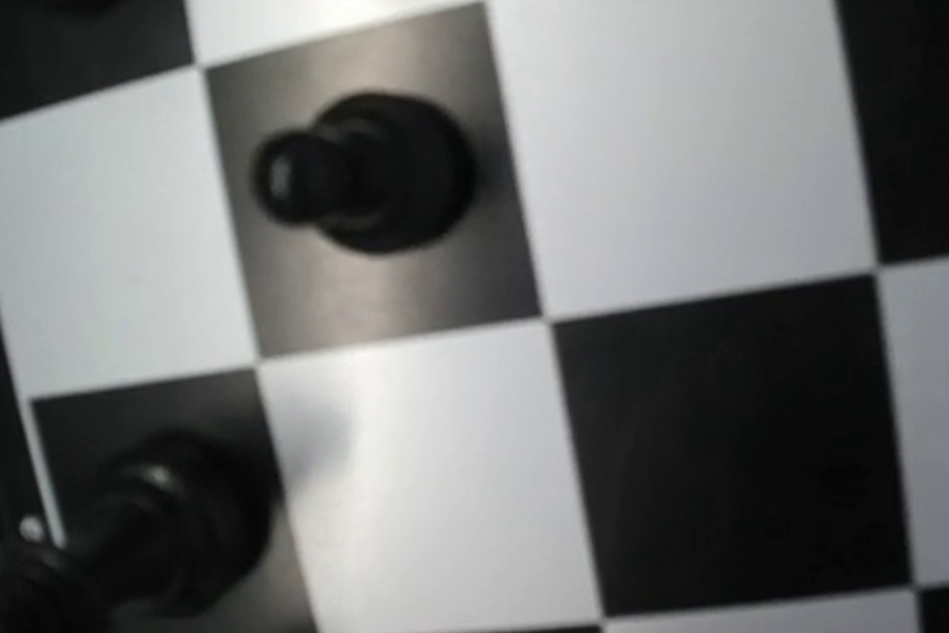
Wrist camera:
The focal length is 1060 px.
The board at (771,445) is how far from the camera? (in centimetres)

The depth is 10.0 centimetres.

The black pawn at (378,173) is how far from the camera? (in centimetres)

The depth is 9.4 centimetres.

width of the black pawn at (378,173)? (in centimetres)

1.5 centimetres, roughly.

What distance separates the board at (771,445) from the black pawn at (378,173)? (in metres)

Approximately 0.045 metres.

